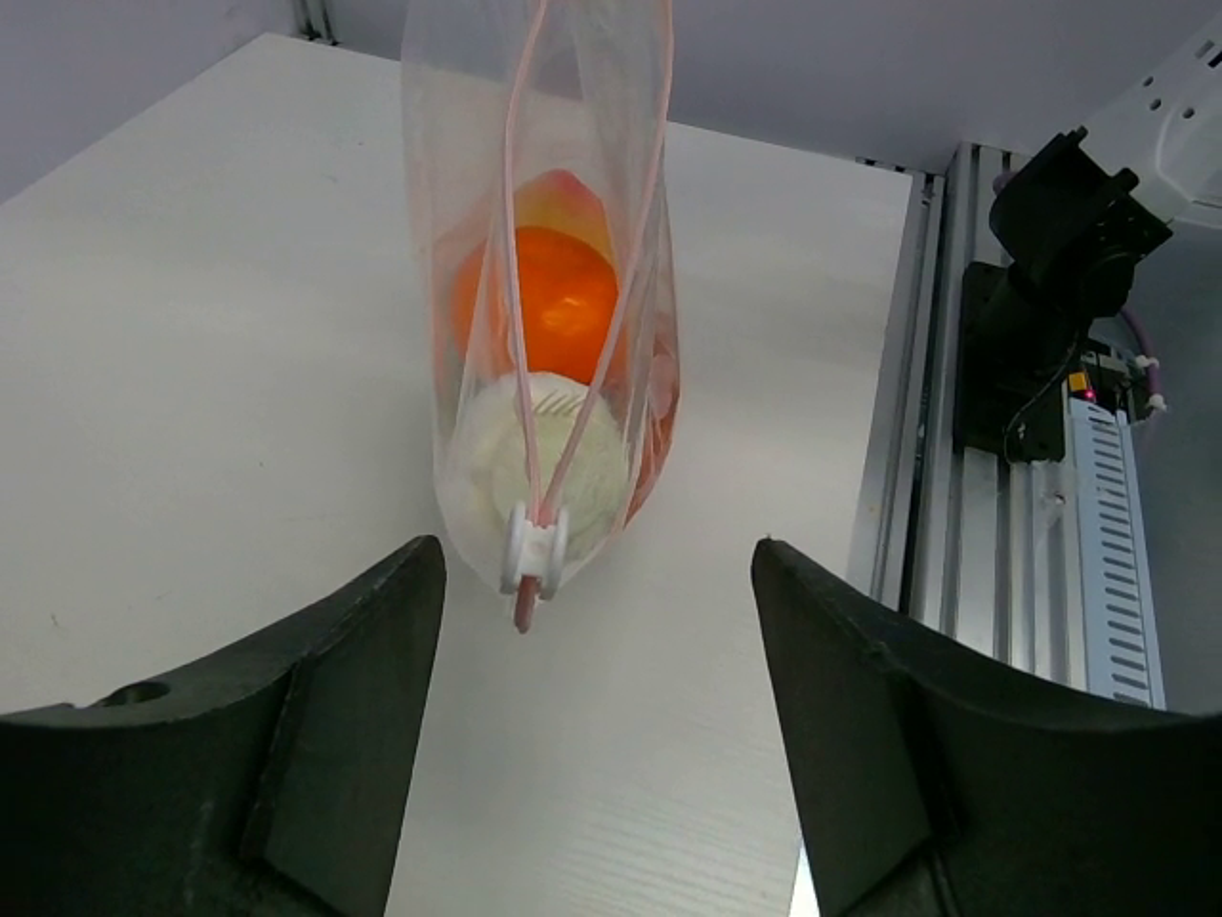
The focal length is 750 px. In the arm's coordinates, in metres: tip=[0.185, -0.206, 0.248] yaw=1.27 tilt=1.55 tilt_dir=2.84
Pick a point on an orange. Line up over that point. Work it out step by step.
Orange: at (566, 281)
Where the gripper would land: (585, 845)
Offset right in the picture ≈ -0.016 m
Offset up in the picture ≈ 0.159 m
Picture right, in the arm's axes = (cos(yaw), sin(yaw)) = (cos(1.27), sin(1.27)) = (0.296, 0.955)
Picture up, in the arm's axes = (-sin(yaw), cos(yaw)) = (-0.955, 0.296)
Move = offset right × picture right + offset up × picture up = -0.016 × (0.296, 0.955) + 0.159 × (-0.955, 0.296) = (-0.157, 0.032) m
Target = tip + move = (0.185, -0.206) + (-0.157, 0.032) = (0.028, -0.174) m
Distance to move = √((-0.157)² + 0.032²) = 0.160 m
Lined up to begin with (within 0.02 m)? 0.160 ≥ 0.02, so no
